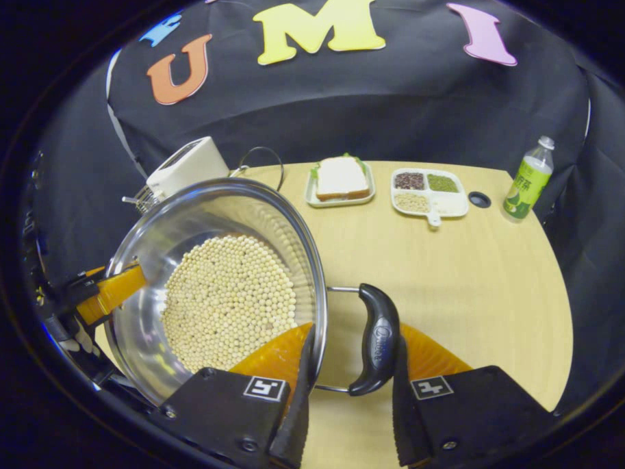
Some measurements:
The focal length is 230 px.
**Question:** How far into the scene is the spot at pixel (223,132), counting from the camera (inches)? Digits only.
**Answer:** 24.9

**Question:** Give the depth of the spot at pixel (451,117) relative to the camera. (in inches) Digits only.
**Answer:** 18.1

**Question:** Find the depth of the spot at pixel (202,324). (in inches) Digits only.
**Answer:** 8.0

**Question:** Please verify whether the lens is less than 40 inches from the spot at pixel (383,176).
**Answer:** yes

